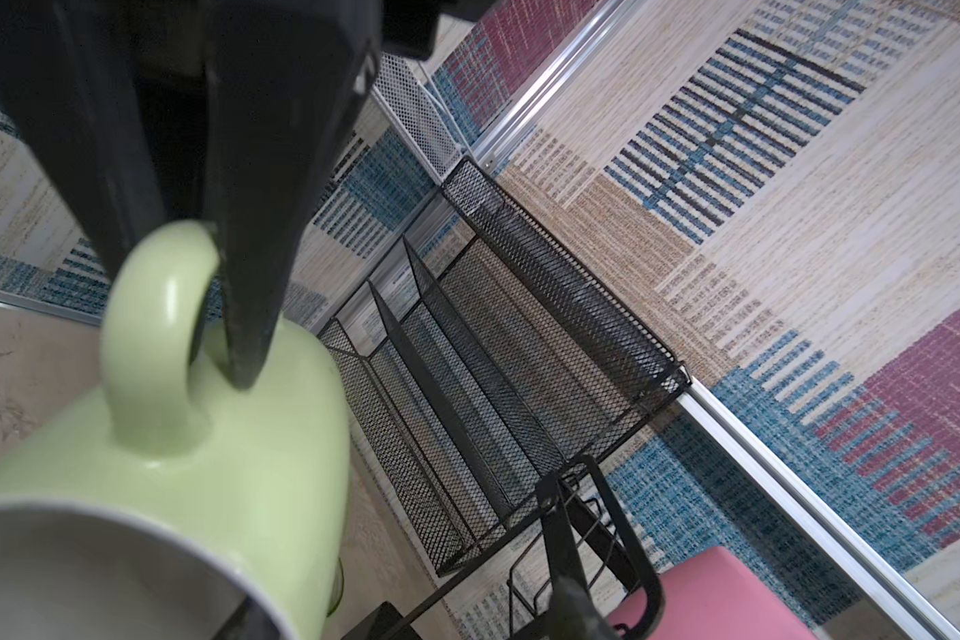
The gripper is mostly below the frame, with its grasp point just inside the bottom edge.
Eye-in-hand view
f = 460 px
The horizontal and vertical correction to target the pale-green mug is 4.5 cm left and 2.9 cm up.
